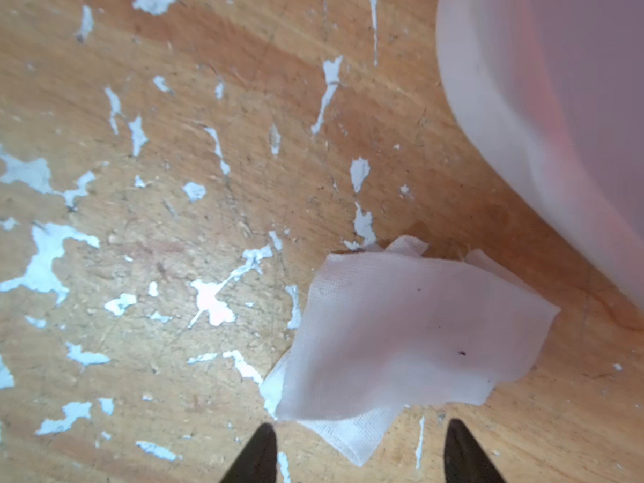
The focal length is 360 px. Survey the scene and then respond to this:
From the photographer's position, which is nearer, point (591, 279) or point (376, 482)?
point (591, 279)

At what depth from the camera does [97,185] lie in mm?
120

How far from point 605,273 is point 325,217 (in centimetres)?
9.7

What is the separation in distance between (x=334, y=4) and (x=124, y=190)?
3.26 inches

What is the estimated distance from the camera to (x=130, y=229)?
0.403 feet

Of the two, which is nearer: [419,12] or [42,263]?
[419,12]

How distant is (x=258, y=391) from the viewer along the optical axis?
133 millimetres

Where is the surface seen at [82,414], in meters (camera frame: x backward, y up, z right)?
(-0.139, -0.057, -0.083)

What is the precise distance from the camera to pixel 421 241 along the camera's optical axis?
11.7cm

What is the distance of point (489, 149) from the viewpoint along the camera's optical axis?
10.7 centimetres

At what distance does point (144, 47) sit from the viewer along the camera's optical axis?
0.110 m

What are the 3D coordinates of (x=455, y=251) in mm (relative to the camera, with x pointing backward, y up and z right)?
(-117, -3, 45)

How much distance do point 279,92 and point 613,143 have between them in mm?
105

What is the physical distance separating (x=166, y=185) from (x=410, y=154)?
0.077m

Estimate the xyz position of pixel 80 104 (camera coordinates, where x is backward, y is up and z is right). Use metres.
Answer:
(-0.115, 0.038, -0.071)

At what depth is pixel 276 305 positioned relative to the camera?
0.411 feet

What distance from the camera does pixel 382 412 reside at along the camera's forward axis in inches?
5.06

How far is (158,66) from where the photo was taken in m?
0.111

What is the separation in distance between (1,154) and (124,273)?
0.048 metres

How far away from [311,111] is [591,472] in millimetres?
165

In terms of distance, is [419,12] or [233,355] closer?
[419,12]
